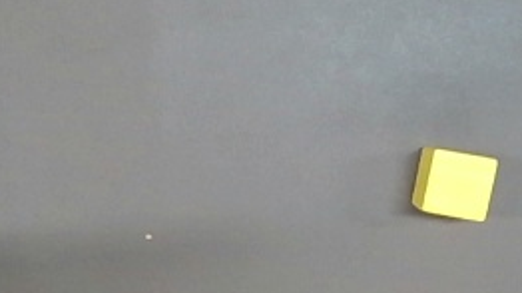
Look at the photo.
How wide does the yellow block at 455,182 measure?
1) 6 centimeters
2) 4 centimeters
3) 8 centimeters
1

